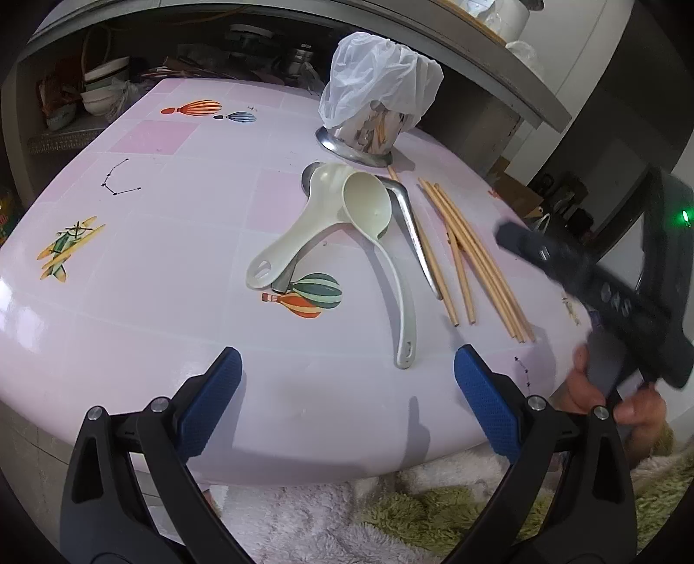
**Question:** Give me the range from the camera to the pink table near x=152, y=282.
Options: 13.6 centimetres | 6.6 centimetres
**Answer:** 13.6 centimetres

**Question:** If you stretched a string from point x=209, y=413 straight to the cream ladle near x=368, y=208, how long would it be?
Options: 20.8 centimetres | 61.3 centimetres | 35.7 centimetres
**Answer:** 20.8 centimetres

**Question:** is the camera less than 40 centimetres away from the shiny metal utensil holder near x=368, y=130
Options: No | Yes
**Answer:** Yes

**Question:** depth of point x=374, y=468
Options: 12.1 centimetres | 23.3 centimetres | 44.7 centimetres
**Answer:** 12.1 centimetres

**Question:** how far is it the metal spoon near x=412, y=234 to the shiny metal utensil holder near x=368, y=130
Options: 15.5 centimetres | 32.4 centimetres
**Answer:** 15.5 centimetres

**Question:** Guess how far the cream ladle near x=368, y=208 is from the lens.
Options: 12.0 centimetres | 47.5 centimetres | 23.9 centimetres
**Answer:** 23.9 centimetres

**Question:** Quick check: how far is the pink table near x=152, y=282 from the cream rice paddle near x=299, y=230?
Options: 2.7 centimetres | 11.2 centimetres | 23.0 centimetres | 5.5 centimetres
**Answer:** 11.2 centimetres

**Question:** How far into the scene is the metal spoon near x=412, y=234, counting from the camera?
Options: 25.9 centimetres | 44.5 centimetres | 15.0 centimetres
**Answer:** 25.9 centimetres

